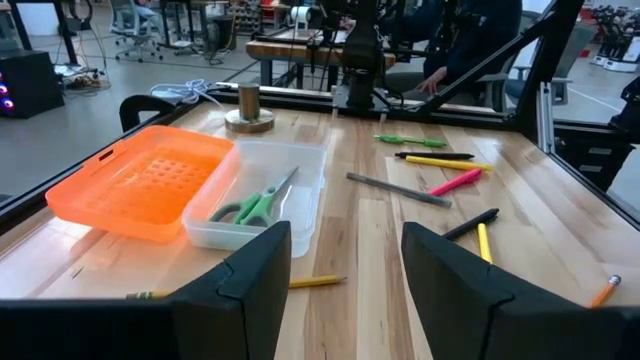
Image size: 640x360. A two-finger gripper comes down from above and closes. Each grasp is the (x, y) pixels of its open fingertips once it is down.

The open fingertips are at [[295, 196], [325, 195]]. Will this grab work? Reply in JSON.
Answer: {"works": false, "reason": "off_balance"}

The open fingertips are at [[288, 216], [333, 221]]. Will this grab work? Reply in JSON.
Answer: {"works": true}

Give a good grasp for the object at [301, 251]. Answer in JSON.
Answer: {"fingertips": [[300, 228], [322, 230]]}

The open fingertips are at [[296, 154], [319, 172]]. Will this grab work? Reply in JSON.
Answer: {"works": false, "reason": "off_balance"}

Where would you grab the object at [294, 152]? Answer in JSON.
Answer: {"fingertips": [[199, 185], [236, 199]]}

